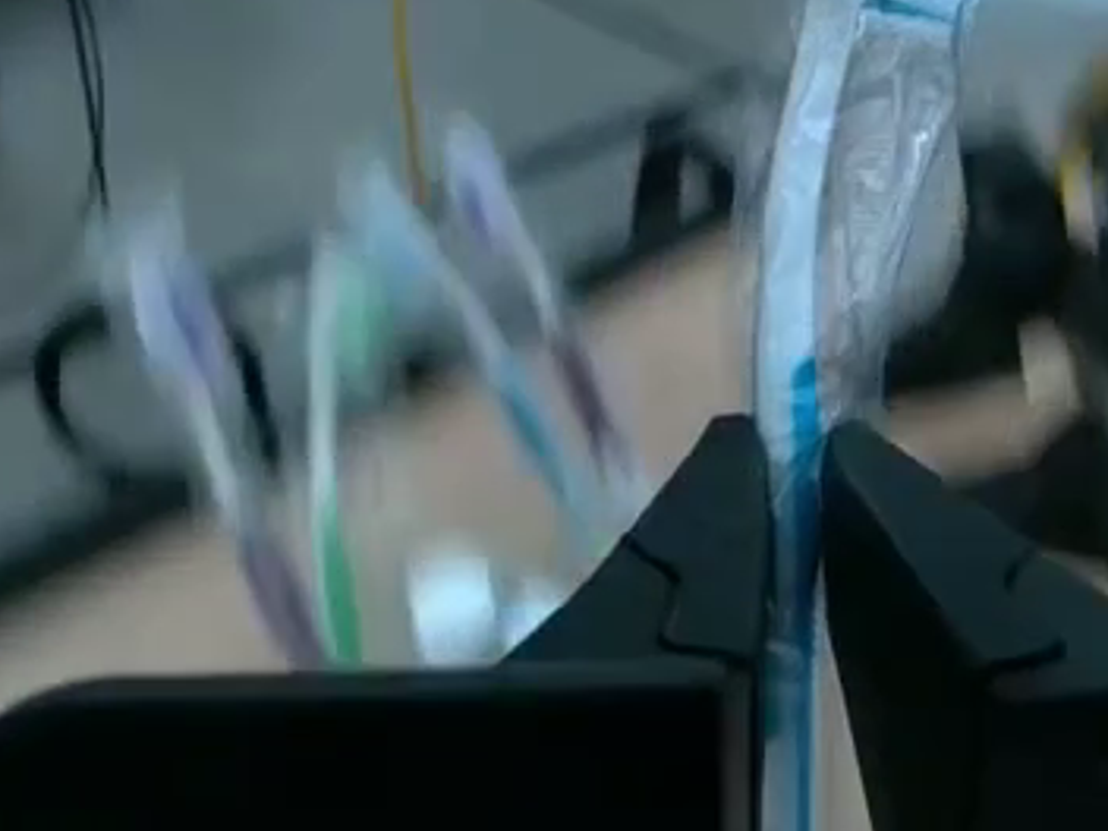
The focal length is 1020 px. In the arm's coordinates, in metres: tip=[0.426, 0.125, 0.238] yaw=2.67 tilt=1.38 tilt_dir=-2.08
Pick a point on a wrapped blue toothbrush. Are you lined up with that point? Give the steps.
Wrapped blue toothbrush: pixel (854, 48)
Where the gripper would land if lowered straight down: (791, 455)
Offset right in the image ~ 0.001 m
Offset up in the image ~ 0.027 m
Image right, in the arm's axes = (cos(yaw), sin(yaw)) = (cos(2.67), sin(2.67)) = (-0.891, 0.454)
Image up, in the arm's axes = (-sin(yaw), cos(yaw)) = (-0.454, -0.891)
Move = offset right * image right + offset up * image up = 0.001 * (-0.891, 0.454) + 0.027 * (-0.454, -0.891) = (-0.013, -0.024) m
Goal = tip + move = (0.426, 0.125) + (-0.013, -0.024) = (0.413, 0.101) m
Distance to move = sqrt((-0.013)**2 + (-0.024)**2) = 0.027 m
Lined up (within 0.02 m)? 0.027 >= 0.02, so no
